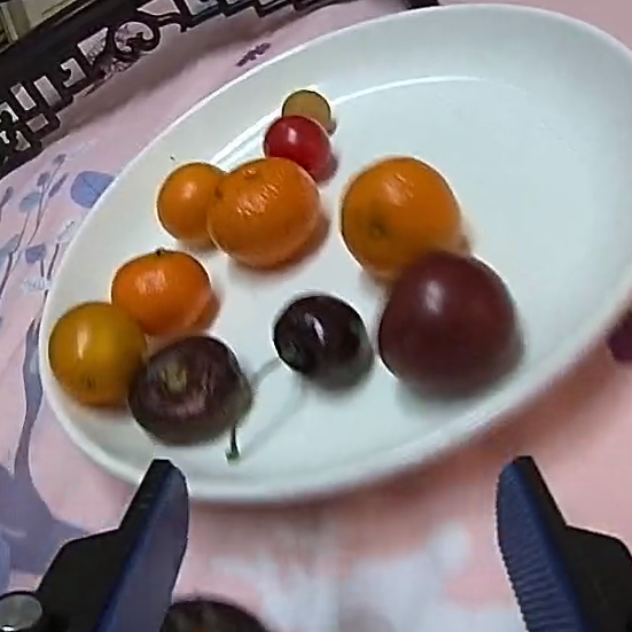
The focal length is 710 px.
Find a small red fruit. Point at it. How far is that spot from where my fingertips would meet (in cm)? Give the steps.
Where the fingertips would meet: at (352, 492), depth ≈ 12.9 cm
Small red fruit: at (296, 139), depth ≈ 29.8 cm
Ahead = object depth - fingertip depth = 29.8 - 12.9 = 16.9 cm
Right of the fingertips ≈ -2.3 cm
Down from the fingertips ≈ -10.4 cm
Total distance = sqrt(ahead^2 + right^2 + down^2) = sqrt(16.9^2 + (-2.3)^2 + (-10.4)^2) = 20.0 cm
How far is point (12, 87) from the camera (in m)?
0.463
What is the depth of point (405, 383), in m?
0.202
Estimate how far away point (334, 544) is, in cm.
19.7
